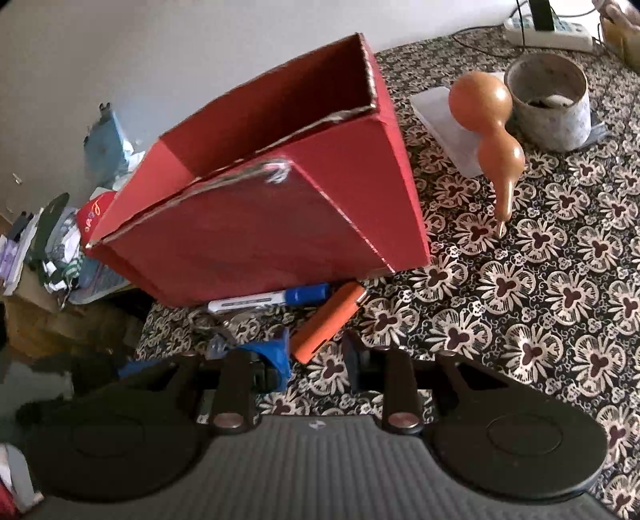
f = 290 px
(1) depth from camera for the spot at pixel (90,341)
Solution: 906 mm
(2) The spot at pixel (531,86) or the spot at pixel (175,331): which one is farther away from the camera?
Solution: The spot at pixel (175,331)
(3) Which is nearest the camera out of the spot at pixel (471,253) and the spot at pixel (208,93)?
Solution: The spot at pixel (471,253)
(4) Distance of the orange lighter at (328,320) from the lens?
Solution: 208 mm
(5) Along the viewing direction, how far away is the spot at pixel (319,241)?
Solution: 193 mm
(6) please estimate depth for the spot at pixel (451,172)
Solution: 245 mm
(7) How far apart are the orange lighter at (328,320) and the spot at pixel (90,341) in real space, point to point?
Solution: 1180 mm
